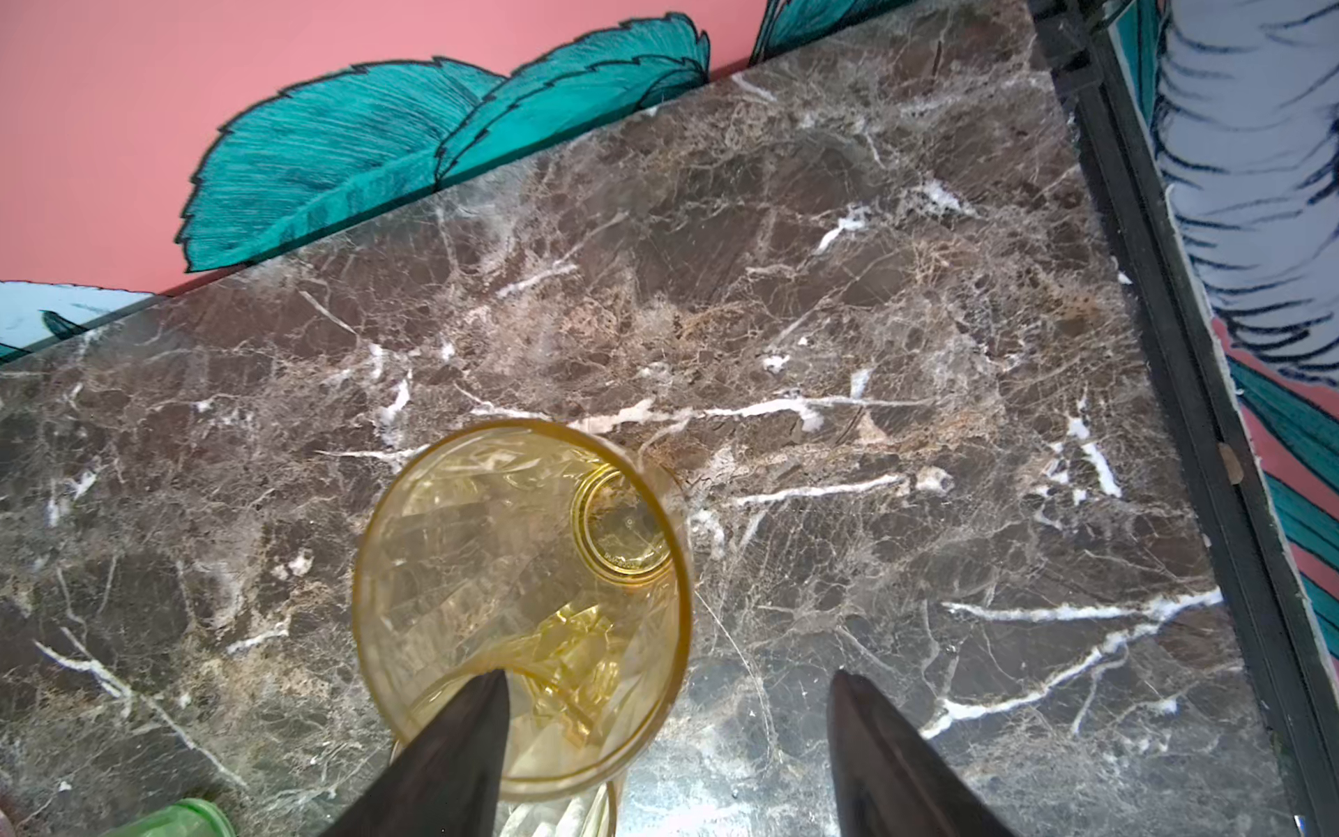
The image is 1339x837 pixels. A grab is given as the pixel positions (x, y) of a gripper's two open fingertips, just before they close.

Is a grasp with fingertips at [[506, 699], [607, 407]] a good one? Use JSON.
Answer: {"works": true}

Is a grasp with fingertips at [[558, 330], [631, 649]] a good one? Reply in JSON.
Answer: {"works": false, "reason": "finger_hits_object"}

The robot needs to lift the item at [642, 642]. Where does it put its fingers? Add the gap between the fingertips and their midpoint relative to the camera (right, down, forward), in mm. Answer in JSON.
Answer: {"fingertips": [[482, 695], [614, 416]], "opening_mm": 90, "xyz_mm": [-35, 36, 144]}

